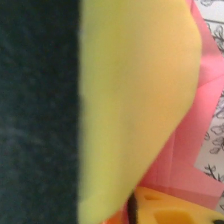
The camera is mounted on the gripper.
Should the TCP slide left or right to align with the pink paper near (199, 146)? right
